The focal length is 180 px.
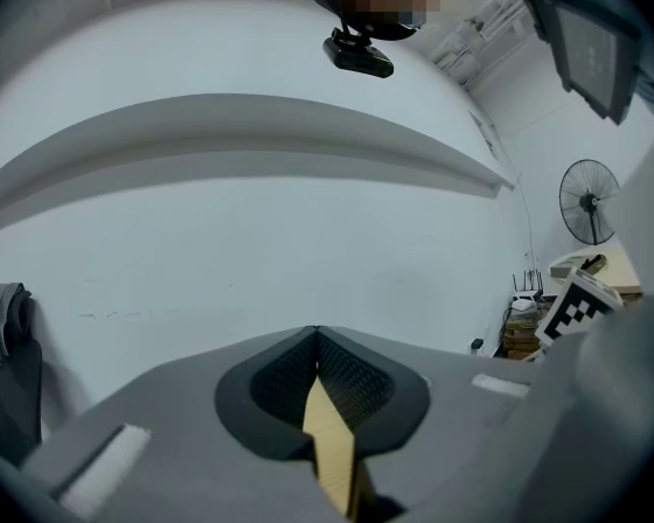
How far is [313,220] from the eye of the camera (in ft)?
1.785

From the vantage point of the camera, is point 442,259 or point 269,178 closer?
point 269,178

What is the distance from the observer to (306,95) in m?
0.379

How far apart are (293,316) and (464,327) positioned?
3.100 feet

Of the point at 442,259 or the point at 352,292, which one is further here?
the point at 442,259

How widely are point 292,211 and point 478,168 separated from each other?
139.4cm

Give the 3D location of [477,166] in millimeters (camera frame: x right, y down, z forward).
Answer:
(1069, -644, 920)

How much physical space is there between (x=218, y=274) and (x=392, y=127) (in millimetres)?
781

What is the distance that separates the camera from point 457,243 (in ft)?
2.862

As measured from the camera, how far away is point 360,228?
0.610m

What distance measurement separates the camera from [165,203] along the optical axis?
0.373 meters

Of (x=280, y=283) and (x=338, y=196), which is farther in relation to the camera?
(x=338, y=196)

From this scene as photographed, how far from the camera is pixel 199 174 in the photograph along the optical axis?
0.417 m

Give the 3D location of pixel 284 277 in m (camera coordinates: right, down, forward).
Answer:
(-0.119, 0.045, 0.485)

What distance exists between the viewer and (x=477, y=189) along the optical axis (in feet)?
3.810

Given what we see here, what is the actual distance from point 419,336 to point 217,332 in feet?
2.373

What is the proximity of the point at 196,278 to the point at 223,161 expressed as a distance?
363mm

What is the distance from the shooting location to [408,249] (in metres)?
0.694

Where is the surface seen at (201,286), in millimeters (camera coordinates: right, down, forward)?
(-323, 71, 397)

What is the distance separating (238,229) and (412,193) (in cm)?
76.8

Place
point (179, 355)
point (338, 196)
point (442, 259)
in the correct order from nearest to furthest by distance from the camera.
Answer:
point (179, 355), point (338, 196), point (442, 259)

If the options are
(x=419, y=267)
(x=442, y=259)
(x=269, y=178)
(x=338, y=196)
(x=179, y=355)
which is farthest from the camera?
(x=442, y=259)

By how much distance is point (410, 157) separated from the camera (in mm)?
783
